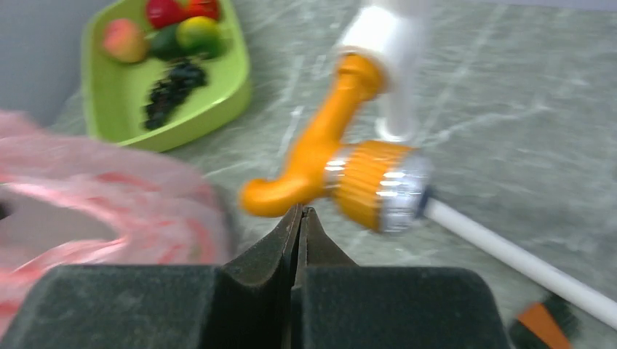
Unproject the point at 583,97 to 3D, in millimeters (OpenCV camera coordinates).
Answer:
(380, -108, 441)

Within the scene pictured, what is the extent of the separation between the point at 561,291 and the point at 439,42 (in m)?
0.399

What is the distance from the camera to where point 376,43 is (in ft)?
0.527

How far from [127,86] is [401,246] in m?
0.595

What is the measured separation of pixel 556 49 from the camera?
47.7 cm

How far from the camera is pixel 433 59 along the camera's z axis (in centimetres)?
51.6

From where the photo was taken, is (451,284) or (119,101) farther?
(119,101)

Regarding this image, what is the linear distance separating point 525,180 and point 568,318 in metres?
0.166

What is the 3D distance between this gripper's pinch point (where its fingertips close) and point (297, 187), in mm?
13

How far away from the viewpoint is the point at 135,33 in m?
0.611

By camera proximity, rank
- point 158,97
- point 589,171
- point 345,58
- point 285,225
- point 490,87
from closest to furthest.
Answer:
1. point 285,225
2. point 345,58
3. point 589,171
4. point 490,87
5. point 158,97

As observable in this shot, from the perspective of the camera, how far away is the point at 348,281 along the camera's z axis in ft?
0.106

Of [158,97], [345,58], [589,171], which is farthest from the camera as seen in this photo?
[158,97]

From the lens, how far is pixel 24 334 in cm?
2.9

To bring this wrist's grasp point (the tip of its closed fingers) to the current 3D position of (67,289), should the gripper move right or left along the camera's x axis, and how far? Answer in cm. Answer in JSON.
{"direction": "left", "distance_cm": 1.9}

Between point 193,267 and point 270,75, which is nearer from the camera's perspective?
point 193,267

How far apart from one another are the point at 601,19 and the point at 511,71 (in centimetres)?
16.2

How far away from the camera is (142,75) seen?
636 millimetres

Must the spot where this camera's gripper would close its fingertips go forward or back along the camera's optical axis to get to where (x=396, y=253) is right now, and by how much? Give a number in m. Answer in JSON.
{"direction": "forward", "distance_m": 0.261}

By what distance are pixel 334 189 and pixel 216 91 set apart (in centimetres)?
50.8

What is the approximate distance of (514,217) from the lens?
0.398m

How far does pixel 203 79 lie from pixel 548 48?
572 millimetres

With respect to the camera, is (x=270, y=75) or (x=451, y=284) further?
(x=270, y=75)

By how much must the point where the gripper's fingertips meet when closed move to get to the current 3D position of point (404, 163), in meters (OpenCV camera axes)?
(0.040, -0.022, -0.030)

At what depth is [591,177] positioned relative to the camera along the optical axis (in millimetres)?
398

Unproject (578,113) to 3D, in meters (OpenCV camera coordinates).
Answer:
(0.366, -0.083, 0.433)

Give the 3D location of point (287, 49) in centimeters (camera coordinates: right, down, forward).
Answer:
(-5.1, -23.1, 58.9)
